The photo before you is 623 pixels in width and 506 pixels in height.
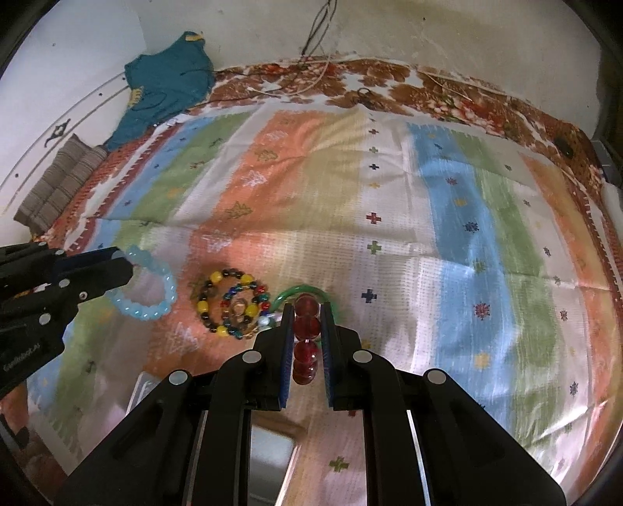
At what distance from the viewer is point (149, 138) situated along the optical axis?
538 mm

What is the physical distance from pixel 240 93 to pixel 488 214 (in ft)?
2.446

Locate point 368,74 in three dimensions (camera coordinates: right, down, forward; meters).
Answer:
(0.188, -0.585, 0.597)

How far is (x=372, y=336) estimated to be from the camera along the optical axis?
8.59 inches

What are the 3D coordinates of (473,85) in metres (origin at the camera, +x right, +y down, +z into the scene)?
(0.563, -0.585, 0.524)

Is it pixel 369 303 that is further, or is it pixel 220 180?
pixel 220 180

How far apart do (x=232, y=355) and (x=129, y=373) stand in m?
0.139

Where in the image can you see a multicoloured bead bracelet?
[233,303]

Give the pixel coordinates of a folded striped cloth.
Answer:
(58, 183)

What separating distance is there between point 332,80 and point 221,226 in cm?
60.9

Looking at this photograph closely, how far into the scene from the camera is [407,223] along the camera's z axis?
29.5 cm

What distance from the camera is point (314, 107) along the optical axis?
0.514 meters

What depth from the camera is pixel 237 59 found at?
27.73 inches

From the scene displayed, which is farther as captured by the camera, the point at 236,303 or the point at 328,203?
the point at 328,203

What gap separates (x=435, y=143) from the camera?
408 millimetres

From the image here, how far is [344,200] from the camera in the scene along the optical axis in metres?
0.323

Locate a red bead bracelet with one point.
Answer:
(305, 338)

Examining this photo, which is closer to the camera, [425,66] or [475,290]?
[475,290]

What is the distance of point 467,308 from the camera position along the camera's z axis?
225mm

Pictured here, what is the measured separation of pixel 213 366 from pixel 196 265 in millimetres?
131
